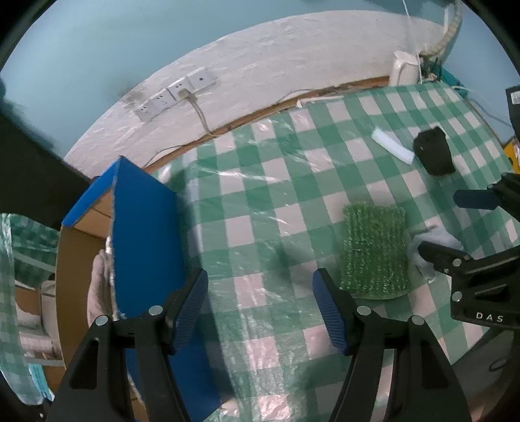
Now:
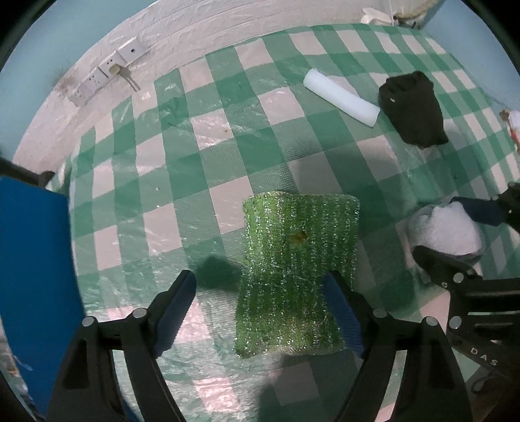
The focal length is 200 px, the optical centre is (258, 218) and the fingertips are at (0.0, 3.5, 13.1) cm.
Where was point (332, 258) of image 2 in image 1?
[392, 238]
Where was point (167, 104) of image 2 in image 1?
[284, 137]
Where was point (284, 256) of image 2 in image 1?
[368, 235]
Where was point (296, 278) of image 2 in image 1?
[374, 247]
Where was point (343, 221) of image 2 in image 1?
[396, 219]
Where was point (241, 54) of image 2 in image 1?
[331, 110]
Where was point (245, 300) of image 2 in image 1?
[348, 258]
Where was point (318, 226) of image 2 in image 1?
[384, 221]
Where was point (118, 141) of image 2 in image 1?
[242, 156]
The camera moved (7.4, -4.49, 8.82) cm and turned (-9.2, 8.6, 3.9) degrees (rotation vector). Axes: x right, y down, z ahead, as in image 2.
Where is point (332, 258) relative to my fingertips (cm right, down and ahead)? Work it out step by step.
Same point in image 1: (392, 238)
Lens distortion: large, but it has little effect on this depth
Corrected for the turn = (392, 238) rotated by (9.2, -8.6, -3.9) degrees = (352, 198)
Parallax in y = 198 - 258 = -60 px
Pixels from centre = 198 - 218 = -20 px
Depth = (focal length · move down - pixels from centre · move ahead) / parallax = (200 · (-4.49) - (-20) · 8.82) / (-60) = (-898 - (-176.4)) / (-60) = -721.6 / (-60) = 12.0 cm
Right of the camera ≈ 4.7 cm
Down from the camera ≈ 2.5 cm
Offset = (right, down, depth) - fingertips = (4.7, 2.5, 12.0) - (0.0, 3.5, 13.1) = (4.7, -1.0, -1.1) cm
Would the fingertips close on that exact spot? maybe
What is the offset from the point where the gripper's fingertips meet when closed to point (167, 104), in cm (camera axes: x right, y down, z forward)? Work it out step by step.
Same point in image 1: (284, 137)
Lens distortion: too large to triangulate
Estimated depth ≈ 15.2 cm
Right of the camera ≈ -8.7 cm
Down from the camera ≈ -10.9 cm
Offset = (right, down, depth) - fingertips = (-8.7, -10.9, 15.2) - (0.0, 3.5, 13.1) = (-8.7, -14.4, 2.1) cm
Would the fingertips close on that exact spot? no
